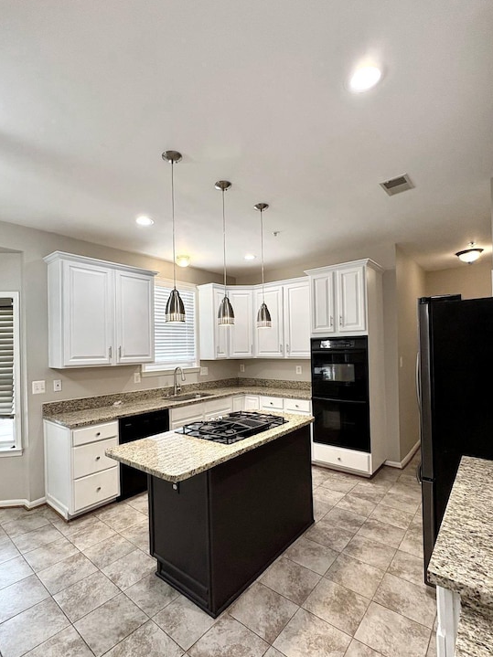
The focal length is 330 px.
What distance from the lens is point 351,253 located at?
462 cm

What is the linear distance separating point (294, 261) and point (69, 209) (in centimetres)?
316

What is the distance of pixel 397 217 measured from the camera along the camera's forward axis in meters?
3.47

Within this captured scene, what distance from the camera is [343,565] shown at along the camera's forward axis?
7.56 ft

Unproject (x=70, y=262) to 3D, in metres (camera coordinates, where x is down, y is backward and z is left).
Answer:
(-0.66, -3.28, 1.78)

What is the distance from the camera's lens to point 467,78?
1.71m

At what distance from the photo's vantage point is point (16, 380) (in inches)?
128

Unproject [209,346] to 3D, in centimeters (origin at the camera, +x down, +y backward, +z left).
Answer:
(30, -505, 57)

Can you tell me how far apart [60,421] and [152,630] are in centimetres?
194

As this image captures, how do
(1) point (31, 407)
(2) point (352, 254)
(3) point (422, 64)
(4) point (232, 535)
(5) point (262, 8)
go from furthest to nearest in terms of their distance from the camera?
(2) point (352, 254) > (1) point (31, 407) > (4) point (232, 535) > (3) point (422, 64) > (5) point (262, 8)

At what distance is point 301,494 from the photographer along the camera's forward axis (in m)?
2.72

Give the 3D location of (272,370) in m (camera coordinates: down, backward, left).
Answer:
(0.71, -5.41, -0.41)

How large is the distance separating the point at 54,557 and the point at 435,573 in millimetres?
2673

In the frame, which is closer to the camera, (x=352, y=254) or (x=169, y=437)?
(x=169, y=437)

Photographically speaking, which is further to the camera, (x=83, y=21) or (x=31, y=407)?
(x=31, y=407)

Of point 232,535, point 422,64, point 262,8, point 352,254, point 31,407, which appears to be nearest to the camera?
point 262,8

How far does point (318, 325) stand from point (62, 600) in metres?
3.51

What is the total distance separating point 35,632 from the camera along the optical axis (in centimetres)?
168

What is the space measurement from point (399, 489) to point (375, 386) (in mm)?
1129

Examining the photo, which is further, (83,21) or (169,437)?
(169,437)

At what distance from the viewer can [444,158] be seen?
2397 millimetres

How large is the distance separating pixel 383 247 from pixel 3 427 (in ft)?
15.9

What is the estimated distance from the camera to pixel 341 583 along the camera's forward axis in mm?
2118
